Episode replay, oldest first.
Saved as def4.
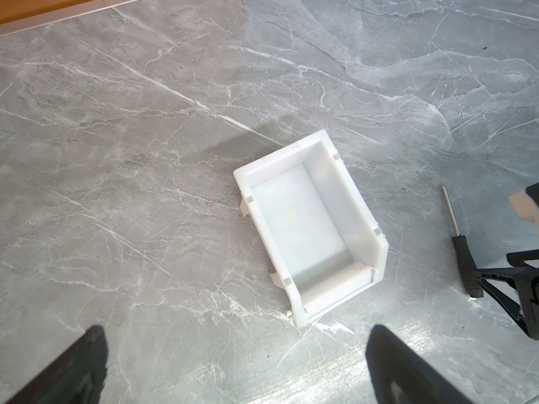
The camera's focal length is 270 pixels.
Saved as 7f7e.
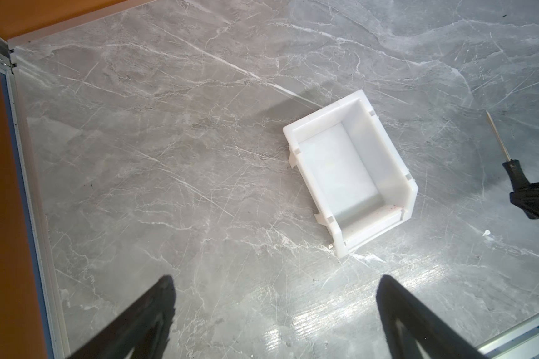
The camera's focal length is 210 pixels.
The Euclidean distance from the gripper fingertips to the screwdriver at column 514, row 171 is 369 mm.
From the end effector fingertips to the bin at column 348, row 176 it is 269 mm.
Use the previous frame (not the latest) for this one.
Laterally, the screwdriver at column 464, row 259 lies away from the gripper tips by 294 mm right.
